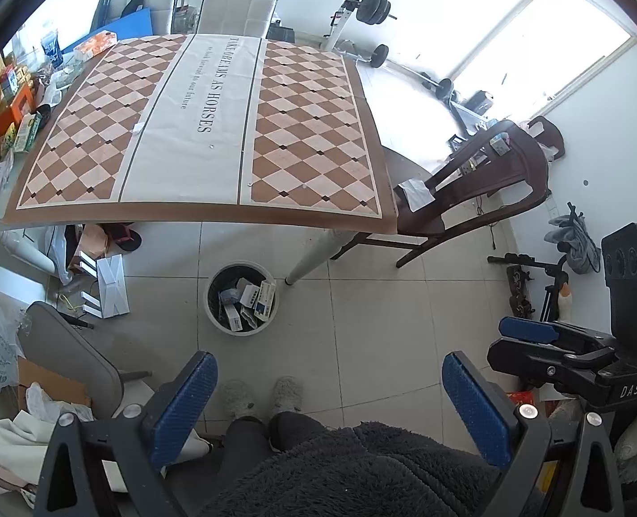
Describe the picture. A top-down view of a room with a brown and white patterned table, a dark wooden chair, a bin of small boxes on a tiled floor, barbells in the background, and black gripper arms with blue pads in front of a seated person.
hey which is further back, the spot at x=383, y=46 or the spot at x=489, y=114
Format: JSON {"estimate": "spot at x=489, y=114"}
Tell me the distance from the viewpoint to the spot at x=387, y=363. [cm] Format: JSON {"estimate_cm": 120.1}
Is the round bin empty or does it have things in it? It has several small boxes and other items in it.
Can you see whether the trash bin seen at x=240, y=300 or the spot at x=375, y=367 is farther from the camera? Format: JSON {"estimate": "spot at x=375, y=367"}
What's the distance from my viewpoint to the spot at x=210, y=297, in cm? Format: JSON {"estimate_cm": 83.7}
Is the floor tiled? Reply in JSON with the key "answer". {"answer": "yes"}
